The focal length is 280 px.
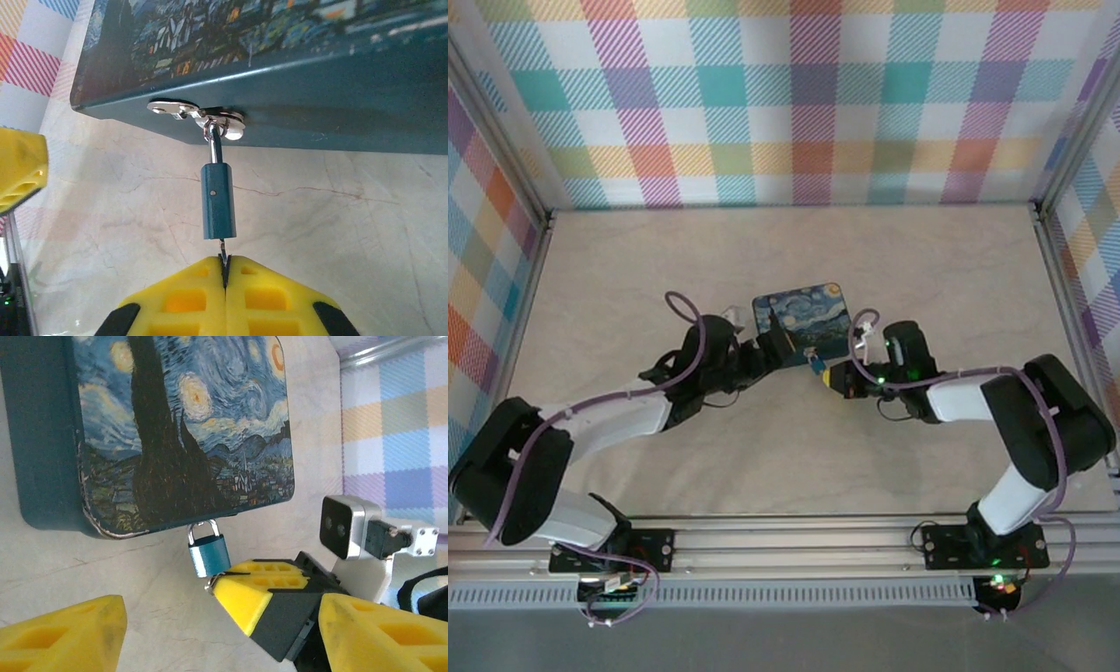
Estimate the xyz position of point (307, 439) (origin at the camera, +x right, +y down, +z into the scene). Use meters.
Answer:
(0.147, -0.110, 0.460)

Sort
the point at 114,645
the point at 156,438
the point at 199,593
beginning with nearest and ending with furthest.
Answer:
the point at 114,645 → the point at 156,438 → the point at 199,593

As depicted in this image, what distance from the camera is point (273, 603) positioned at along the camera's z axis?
0.575 ft

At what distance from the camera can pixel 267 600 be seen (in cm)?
17.4

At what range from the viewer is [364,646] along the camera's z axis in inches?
2.62

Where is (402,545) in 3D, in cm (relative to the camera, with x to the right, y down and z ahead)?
(11.7, 2.6, 17.4)

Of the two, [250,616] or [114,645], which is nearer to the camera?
[114,645]

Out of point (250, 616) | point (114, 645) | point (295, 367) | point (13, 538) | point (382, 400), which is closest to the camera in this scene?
point (114, 645)

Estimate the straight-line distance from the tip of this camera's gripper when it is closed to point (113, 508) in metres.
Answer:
0.053

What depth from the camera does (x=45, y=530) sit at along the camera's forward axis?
14.5 centimetres

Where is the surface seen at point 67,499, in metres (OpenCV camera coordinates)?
(-0.057, -0.002, 0.103)

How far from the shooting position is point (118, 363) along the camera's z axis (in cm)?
10.2

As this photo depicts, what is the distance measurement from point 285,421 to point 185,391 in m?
0.110

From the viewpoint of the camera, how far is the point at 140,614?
0.191 metres

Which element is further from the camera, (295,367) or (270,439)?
(295,367)

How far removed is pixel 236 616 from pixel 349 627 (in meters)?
0.119

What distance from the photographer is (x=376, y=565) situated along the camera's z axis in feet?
0.621

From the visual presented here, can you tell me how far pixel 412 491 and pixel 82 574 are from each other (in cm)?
67.5

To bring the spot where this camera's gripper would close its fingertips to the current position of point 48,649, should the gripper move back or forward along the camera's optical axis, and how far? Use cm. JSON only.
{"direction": "back", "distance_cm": 3.4}

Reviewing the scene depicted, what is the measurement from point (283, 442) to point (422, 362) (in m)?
0.638

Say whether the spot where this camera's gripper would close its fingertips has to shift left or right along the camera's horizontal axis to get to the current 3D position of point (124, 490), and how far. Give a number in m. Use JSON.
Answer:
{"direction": "left", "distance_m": 0.037}

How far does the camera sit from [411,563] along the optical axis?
23.19 inches

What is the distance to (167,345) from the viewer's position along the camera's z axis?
12.1 cm

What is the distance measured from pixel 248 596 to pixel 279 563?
0.170 feet

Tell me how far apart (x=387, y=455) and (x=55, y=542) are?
70.0 centimetres

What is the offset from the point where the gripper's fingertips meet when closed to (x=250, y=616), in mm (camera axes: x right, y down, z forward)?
(19, 37, 85)

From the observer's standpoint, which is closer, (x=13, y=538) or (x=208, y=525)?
(x=13, y=538)
